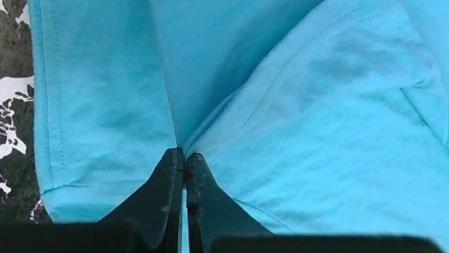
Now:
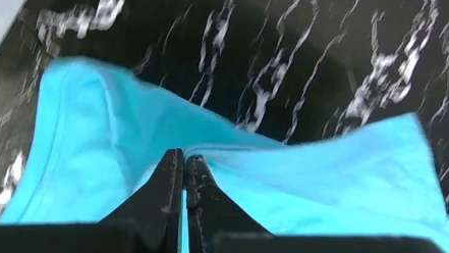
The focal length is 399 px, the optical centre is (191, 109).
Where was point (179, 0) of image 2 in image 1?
out of view
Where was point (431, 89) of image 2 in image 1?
out of view
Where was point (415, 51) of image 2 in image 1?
out of view
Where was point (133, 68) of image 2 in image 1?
out of view
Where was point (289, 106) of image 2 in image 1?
out of view
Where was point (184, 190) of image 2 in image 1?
on the gripper
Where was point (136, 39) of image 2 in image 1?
out of view
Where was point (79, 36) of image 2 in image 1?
out of view
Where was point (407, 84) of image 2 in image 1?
out of view
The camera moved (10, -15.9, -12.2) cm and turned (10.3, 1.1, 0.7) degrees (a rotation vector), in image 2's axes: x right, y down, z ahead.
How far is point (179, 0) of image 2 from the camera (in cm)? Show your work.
Same point in image 1: out of view, so can't triangulate
Depth by eye ≈ 31.0 cm
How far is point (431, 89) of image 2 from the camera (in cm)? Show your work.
Same point in image 1: out of view, so can't triangulate
Depth by eye ≈ 39.9 cm
